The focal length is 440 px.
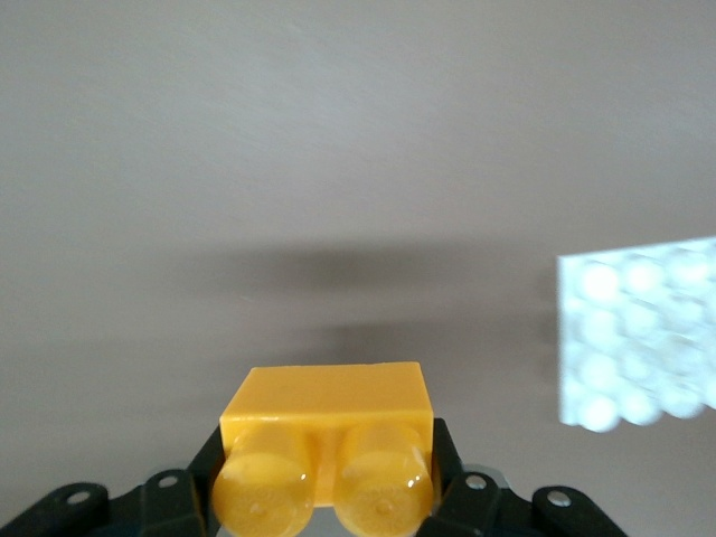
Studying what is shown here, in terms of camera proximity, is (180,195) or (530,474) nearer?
(180,195)

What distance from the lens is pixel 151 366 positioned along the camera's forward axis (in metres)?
0.287

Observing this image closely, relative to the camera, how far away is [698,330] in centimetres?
30.4

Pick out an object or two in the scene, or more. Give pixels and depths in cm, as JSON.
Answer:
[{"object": "yellow block", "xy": [327, 442], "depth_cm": 12.0}]

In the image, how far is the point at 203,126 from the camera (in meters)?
0.259

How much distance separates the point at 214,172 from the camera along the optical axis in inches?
10.43

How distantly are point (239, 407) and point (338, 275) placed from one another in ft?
0.536

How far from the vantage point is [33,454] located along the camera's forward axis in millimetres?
293

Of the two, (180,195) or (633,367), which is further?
(633,367)

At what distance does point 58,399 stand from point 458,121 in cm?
31.8

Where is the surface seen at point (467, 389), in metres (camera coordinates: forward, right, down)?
(0.310, 0.076, 0.083)

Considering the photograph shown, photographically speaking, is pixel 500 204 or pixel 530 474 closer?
pixel 500 204

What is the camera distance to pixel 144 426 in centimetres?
29.5

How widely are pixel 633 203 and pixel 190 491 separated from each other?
31.0 cm

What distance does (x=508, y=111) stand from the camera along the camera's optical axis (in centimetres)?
27.2

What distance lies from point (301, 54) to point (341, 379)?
0.201 metres

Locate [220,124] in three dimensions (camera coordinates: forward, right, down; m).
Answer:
(0.259, -0.084, -0.089)

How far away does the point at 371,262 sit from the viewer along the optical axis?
0.285 metres
